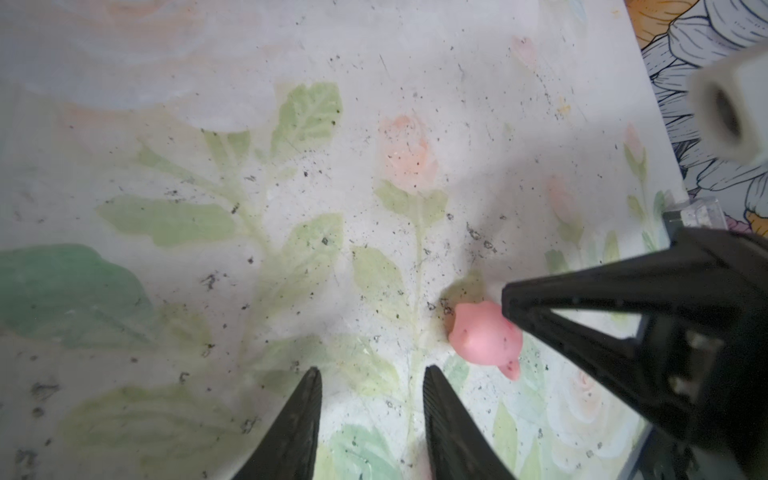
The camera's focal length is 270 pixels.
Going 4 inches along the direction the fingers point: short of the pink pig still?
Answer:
No.
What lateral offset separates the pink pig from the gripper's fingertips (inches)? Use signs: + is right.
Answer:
+2.5
